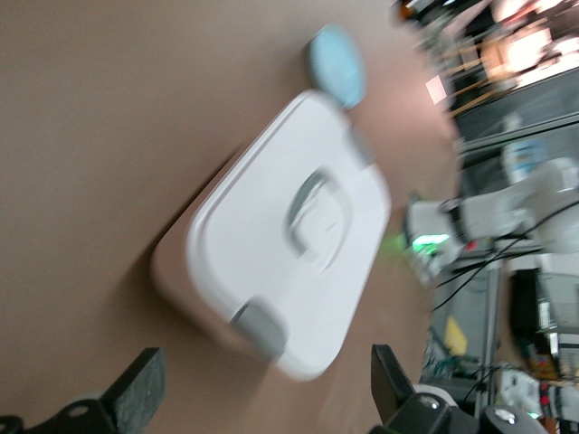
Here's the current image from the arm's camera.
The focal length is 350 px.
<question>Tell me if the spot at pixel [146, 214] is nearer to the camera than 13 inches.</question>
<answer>No.</answer>
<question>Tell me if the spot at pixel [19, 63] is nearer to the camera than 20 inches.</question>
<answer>Yes.</answer>
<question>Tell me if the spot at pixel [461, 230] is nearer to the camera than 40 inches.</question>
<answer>Yes.</answer>
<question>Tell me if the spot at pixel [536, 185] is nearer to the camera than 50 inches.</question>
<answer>Yes.</answer>
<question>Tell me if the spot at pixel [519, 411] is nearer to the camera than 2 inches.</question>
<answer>No.</answer>
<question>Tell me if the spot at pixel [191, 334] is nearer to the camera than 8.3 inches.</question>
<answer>No.</answer>
